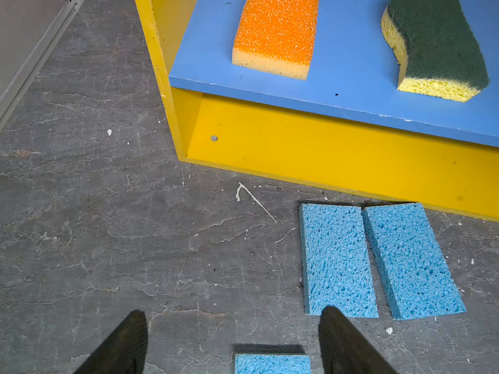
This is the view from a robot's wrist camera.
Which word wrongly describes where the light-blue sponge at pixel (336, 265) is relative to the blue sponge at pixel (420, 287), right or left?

right

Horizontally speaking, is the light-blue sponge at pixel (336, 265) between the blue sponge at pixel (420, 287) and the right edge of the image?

no

